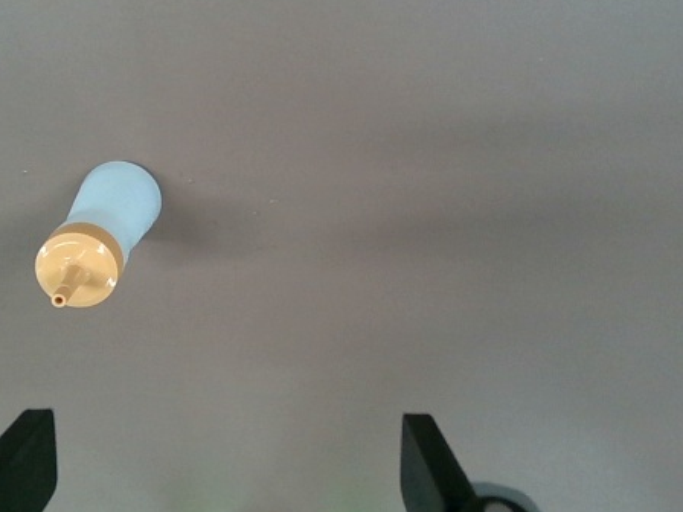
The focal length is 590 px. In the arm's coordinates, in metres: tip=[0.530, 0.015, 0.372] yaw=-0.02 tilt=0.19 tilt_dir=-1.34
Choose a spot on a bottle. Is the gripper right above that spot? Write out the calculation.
Bottle: at (80, 262)
Spot straight below the gripper: (235, 155)
Error right in the image ≈ -0.099 m
Error up in the image ≈ -0.034 m
Image right, in the arm's axes = (cos(yaw), sin(yaw)) = (cos(-0.02), sin(-0.02)) = (1.000, -0.020)
Image up, in the arm's axes = (-sin(yaw), cos(yaw)) = (0.020, 1.000)
Move = error right * image right + error up * image up = -0.099 * (1.000, -0.020) + (-0.034) * (0.020, 1.000) = (-0.100, -0.032) m
Target = tip + move = (0.530, 0.015) + (-0.100, -0.032) = (0.430, -0.017) m
Length of the move = sqrt((-0.100)^2 + (-0.032)^2) = 0.105 m
Lined up (within 0.02 m)? 0.105 >= 0.02, so no
